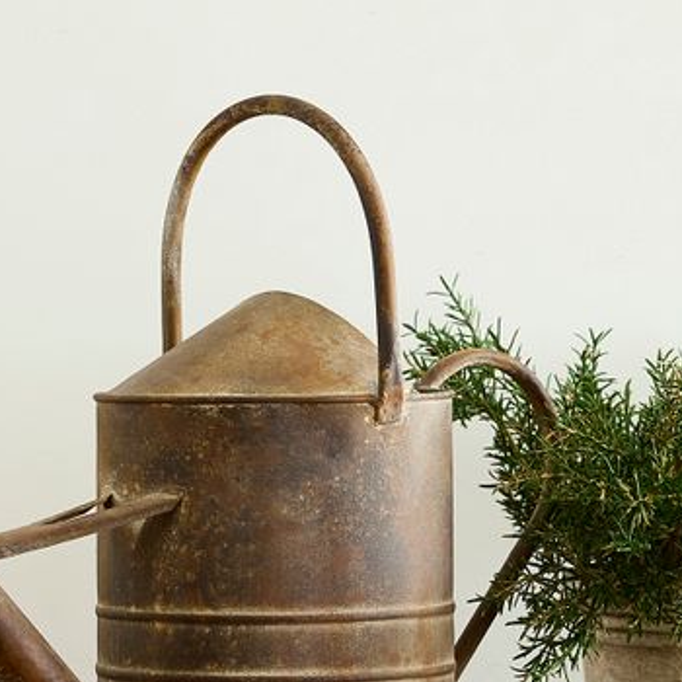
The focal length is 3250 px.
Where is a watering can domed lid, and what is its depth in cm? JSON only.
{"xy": [262, 357], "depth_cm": 164.2}
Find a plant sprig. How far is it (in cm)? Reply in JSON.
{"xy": [681, 472], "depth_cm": 171.6}
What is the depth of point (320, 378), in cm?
163.7
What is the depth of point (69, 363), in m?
1.97
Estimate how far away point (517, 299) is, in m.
1.96
